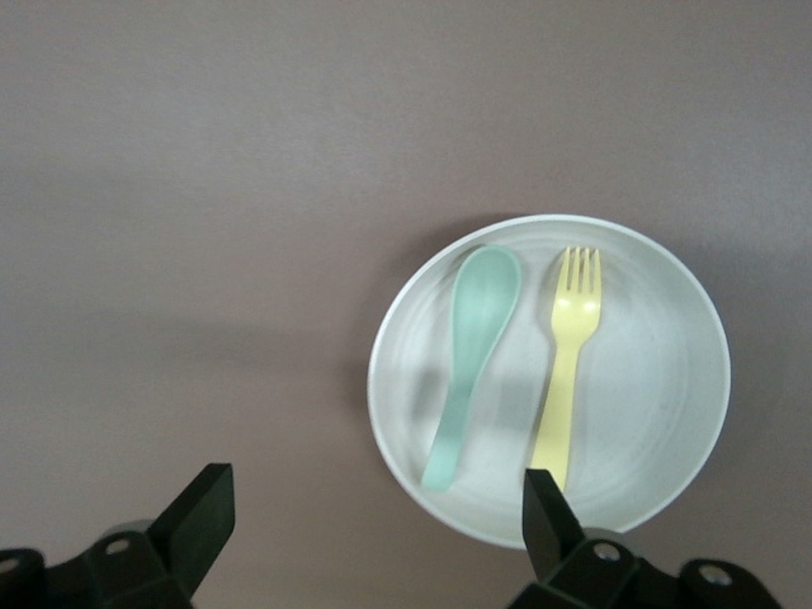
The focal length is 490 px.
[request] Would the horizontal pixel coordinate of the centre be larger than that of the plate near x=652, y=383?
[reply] no
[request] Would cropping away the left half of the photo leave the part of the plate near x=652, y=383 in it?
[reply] yes
